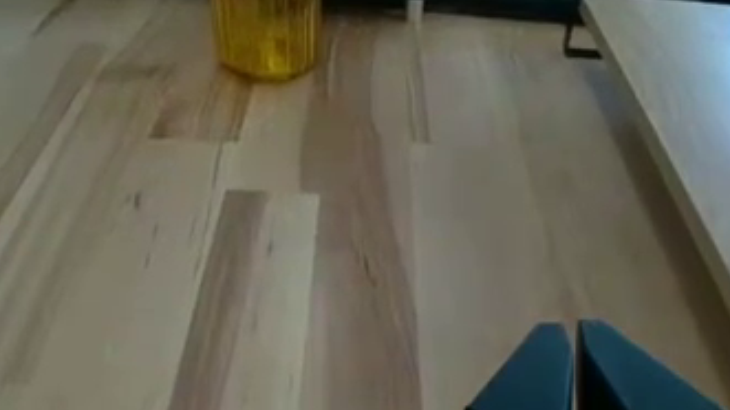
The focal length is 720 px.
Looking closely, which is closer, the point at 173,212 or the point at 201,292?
the point at 201,292

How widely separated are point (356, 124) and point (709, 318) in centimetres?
21.5

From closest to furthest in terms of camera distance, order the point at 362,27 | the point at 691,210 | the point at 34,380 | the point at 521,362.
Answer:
the point at 521,362
the point at 34,380
the point at 691,210
the point at 362,27

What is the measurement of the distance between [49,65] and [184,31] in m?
0.080

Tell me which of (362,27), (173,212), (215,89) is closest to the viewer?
(173,212)

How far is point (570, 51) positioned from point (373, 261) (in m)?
0.258

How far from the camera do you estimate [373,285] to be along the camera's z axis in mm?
312

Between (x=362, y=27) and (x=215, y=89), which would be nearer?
(x=215, y=89)

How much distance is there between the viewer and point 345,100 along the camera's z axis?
42.9cm

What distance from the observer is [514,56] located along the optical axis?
48.5cm

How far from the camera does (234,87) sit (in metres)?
0.435

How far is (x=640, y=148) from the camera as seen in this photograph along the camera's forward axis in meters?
0.404

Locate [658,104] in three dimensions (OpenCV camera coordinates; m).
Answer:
(0.153, -0.053, 0.357)

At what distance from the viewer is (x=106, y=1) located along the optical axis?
1.680ft

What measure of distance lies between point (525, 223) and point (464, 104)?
11.1 cm

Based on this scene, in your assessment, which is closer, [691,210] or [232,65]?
[691,210]

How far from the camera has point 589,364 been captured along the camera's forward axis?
8.2 centimetres

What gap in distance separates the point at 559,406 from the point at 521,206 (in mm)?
293

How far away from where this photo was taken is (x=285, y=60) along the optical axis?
434mm

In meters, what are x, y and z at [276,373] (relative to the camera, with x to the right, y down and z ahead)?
(-0.031, 0.063, 0.275)

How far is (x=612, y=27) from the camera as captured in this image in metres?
0.431

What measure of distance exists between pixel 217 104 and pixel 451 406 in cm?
23.2

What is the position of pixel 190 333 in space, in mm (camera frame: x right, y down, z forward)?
(-65, 50, 289)
